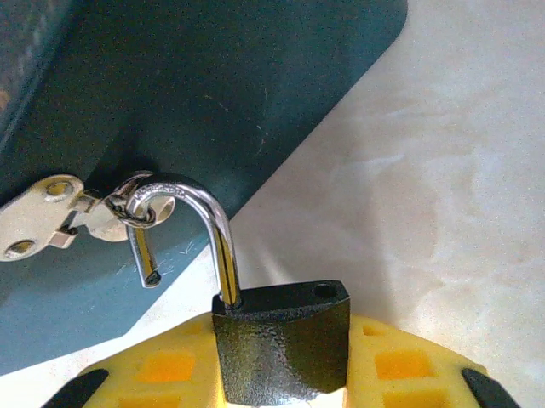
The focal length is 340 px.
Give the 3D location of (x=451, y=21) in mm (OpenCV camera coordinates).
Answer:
(47, -49, 87)

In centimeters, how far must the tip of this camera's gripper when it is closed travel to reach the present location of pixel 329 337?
2.2

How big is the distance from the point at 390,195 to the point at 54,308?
102 millimetres

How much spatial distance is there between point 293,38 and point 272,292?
59mm

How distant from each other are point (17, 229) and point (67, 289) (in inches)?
1.56

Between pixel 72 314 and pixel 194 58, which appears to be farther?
pixel 72 314

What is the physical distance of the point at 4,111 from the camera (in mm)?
49

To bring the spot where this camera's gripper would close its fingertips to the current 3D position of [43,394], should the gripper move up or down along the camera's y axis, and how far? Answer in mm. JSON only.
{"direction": "down", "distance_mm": 60}

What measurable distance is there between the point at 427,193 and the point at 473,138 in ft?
0.06

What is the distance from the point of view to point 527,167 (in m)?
0.08

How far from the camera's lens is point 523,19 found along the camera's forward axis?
7.9 centimetres

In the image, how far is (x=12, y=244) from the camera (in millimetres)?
62

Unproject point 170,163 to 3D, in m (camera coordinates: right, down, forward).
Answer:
(-0.024, -0.010, 0.078)

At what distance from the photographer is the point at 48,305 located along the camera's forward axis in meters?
0.09

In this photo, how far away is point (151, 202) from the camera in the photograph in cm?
7.4

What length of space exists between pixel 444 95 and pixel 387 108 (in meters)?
0.01

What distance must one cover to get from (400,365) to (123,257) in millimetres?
77

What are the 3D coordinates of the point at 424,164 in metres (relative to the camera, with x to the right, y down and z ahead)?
(0.040, -0.011, 0.088)

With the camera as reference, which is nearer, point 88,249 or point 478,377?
point 478,377

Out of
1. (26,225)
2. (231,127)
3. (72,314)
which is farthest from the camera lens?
(72,314)

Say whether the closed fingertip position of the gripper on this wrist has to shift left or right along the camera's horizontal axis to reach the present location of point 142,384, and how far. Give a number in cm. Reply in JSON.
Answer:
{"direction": "left", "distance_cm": 2.4}

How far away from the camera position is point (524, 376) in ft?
0.25

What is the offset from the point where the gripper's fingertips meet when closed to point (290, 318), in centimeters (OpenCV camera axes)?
(0.3, -1.1, -1.9)

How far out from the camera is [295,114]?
0.305ft

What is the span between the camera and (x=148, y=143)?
0.227 ft

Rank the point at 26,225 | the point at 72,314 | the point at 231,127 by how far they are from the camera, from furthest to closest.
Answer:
the point at 72,314 > the point at 231,127 > the point at 26,225

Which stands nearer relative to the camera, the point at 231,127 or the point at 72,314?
the point at 231,127
